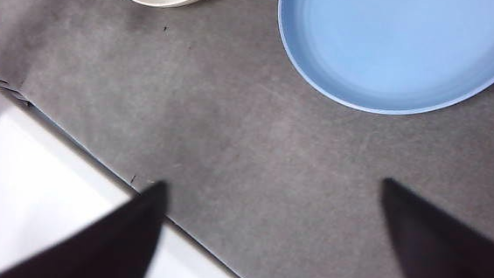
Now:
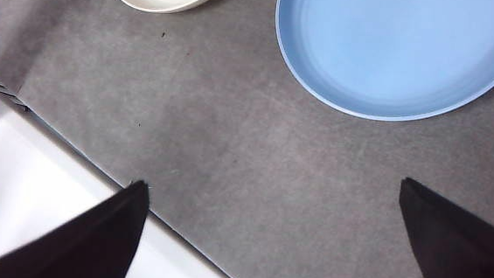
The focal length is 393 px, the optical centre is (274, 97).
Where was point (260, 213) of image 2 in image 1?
[262, 207]
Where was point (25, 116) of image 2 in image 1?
[27, 111]
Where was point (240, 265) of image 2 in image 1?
[242, 259]
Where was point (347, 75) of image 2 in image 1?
[350, 69]
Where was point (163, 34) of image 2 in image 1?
[164, 28]
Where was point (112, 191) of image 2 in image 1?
[114, 187]
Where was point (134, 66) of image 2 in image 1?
[136, 60]
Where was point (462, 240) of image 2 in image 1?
on the gripper
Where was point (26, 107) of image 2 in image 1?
[28, 102]
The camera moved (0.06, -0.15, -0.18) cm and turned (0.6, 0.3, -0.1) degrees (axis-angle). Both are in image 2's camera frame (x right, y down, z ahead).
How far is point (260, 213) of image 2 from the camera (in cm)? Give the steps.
Same point in image 1: (262, 207)
Lens distortion: small
Corrected for the turn = (262, 207) rotated by (-0.6, -0.3, 0.1) degrees = (260, 211)
Shift in y = 211 - 213 = -2 px, too small to triangulate
Depth ≈ 32.9 cm
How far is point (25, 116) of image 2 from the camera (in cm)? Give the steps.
Same point in image 1: (27, 111)
Lens distortion: small
Corrected for the turn = (27, 111) rotated by (-0.6, -0.3, 0.1) degrees = (24, 115)
Shift in x = 24 - 25 = -1 px, too small to triangulate
Depth ≈ 47.2 cm
